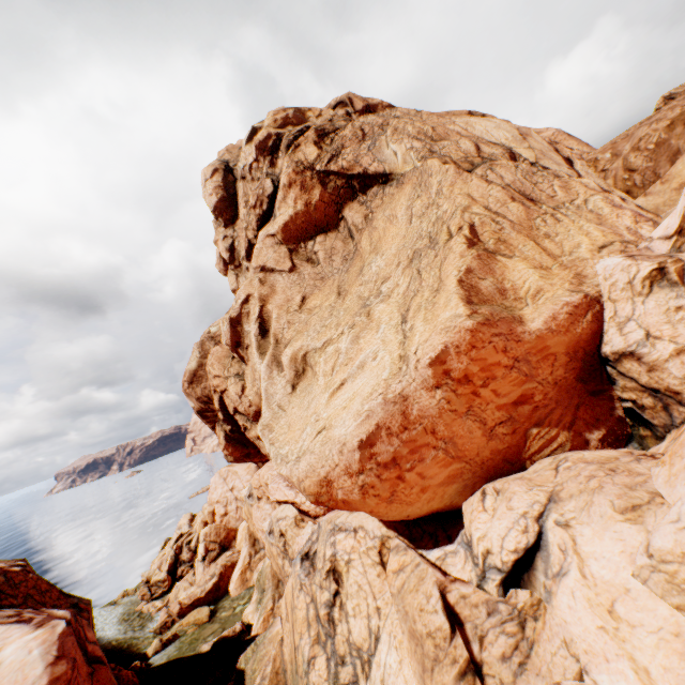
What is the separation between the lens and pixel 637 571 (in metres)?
6.04

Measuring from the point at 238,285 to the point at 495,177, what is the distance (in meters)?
15.3

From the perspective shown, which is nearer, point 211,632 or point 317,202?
point 317,202

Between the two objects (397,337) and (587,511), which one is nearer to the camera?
(587,511)

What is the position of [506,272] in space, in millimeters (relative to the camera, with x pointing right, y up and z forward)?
(5389, 2300, 11234)

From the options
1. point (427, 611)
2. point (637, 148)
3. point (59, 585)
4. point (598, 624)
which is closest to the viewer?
point (598, 624)

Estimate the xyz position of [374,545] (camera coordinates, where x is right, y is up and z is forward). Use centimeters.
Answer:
(107, -688, 1162)

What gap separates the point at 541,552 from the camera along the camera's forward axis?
817cm

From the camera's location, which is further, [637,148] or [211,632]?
[211,632]

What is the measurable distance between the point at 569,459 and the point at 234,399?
14346mm

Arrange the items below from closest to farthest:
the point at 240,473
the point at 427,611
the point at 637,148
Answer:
1. the point at 427,611
2. the point at 637,148
3. the point at 240,473

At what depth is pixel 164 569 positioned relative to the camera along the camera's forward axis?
42.4 m

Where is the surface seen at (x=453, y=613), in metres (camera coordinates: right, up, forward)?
(2.77, -6.80, 8.58)

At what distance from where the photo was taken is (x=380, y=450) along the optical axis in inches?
383

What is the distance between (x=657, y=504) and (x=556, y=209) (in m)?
10.9

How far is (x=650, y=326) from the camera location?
9.26m

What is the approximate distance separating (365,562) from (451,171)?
50.1 ft

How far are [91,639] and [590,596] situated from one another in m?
22.1

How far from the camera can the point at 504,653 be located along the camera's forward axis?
24.8 feet

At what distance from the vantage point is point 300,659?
11.5 m

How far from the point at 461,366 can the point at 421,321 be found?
1.83m

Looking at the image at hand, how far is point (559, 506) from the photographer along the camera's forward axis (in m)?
7.99

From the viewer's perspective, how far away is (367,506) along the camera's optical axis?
9891 millimetres
